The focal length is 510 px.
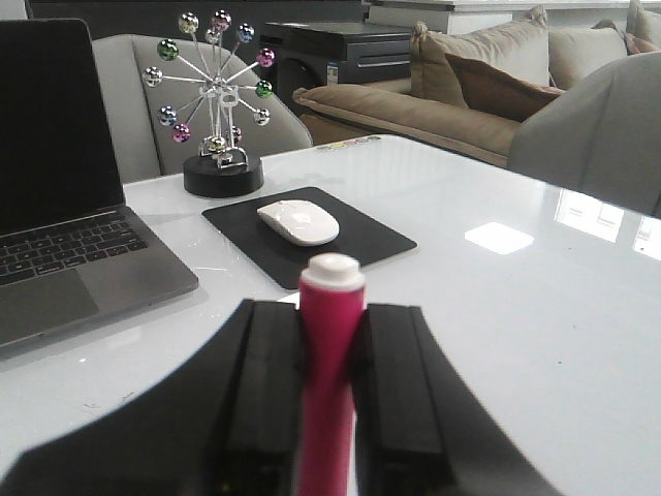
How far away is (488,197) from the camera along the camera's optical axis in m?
0.67

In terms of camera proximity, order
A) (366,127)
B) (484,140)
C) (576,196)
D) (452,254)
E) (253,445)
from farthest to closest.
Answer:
(366,127)
(484,140)
(576,196)
(452,254)
(253,445)

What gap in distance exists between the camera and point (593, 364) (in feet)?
1.25

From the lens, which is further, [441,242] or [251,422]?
[441,242]

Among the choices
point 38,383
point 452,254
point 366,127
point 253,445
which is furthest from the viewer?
point 366,127

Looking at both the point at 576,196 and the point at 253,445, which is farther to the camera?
the point at 576,196

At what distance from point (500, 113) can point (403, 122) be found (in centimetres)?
25.7

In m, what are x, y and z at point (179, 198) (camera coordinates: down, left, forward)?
(-0.033, 0.194, 0.646)

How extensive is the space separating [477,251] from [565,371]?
181mm

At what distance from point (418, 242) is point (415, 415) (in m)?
0.48

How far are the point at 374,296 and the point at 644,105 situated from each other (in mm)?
691

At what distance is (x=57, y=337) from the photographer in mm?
390

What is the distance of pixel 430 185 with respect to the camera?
2.318 ft

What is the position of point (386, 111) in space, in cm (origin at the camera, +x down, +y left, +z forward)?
(-33.0, -16.1, 147.1)

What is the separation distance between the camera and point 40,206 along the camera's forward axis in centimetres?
54.5

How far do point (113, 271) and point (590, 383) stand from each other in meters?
0.40

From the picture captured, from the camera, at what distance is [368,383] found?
0.09 metres

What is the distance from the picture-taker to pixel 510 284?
0.48 meters

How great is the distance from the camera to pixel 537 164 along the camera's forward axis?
1019 mm

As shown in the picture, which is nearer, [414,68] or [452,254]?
[452,254]

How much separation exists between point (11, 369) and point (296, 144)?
603 mm

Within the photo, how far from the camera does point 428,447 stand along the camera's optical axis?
0.238 feet

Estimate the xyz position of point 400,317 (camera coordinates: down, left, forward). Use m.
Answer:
(0.020, -0.015, 0.109)
